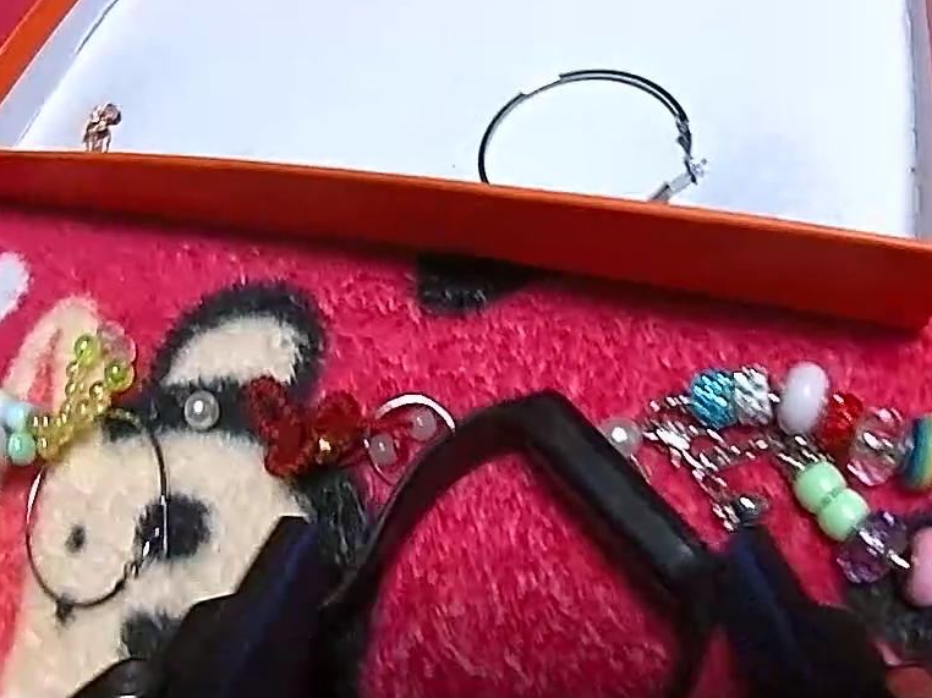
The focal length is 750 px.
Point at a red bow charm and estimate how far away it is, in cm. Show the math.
Location: (300, 439)
Opposite edges: (259, 432), (357, 404)
Apparent size = √((357 − 259)² + (432 − 404)²) = 102 px
Physical size ≈ 2.0 cm
Depth = focal length × physical size / apparent size = 750 × 2.0 / 102 = 14.7 cm
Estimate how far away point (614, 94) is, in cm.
17.2
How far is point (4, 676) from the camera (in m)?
0.137
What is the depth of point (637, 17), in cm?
18.4
